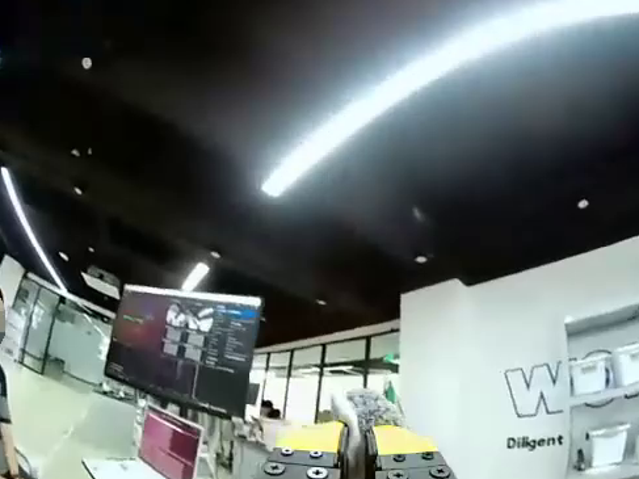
Q: The point at (425, 272) closer than the point at (474, 366)? (Y/N)
A: N
Q: Estimate the distance between the camera and the point at (412, 184). Answer in a sentence.
A: The range from the camera to the point at (412, 184) is 1.87 m.
Q: Which is the more distant of the point at (500, 352) and the point at (189, 218)? Answer in a sentence.
A: From the camera's viewpoint, the farther of the point at (500, 352) and the point at (189, 218) is the point at (189, 218).
